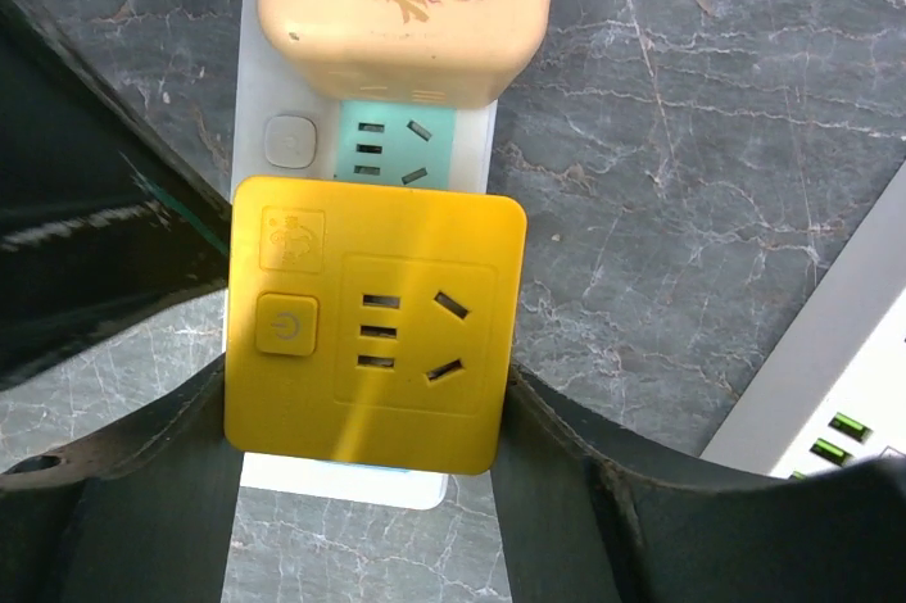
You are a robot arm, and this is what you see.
Is the yellow cube socket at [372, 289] farther from the camera than the white adapter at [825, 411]? Answer farther if so, closer if not. closer
which way from the jaws is the white adapter in the image, right or left? right
Which way along the image's horizontal axis does the yellow cube socket need to go to meet the white adapter? Reply with left or right. right
